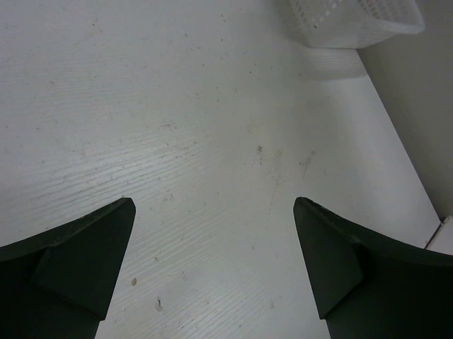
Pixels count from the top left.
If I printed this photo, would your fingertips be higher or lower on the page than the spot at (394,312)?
higher
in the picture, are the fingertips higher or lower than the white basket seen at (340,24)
lower
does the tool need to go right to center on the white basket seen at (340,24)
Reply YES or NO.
YES
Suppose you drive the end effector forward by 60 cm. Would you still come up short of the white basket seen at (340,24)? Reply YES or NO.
NO
